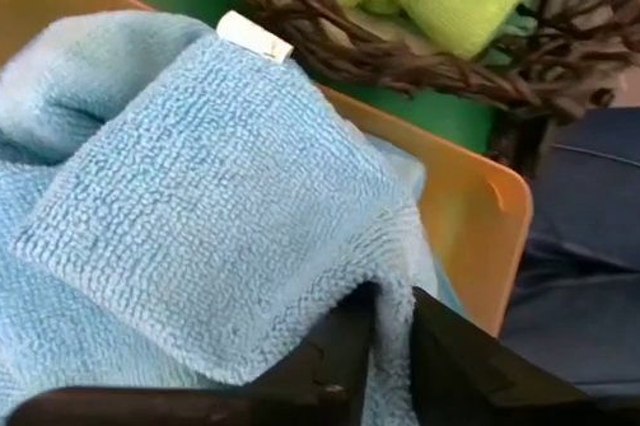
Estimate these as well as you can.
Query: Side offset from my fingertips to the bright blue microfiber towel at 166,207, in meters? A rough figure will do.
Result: 0.05 meters left, more or less.
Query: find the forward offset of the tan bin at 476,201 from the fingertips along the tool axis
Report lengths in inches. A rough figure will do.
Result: 5 inches in the pointing direction.
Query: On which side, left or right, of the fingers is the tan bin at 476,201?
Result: Right, that's it.
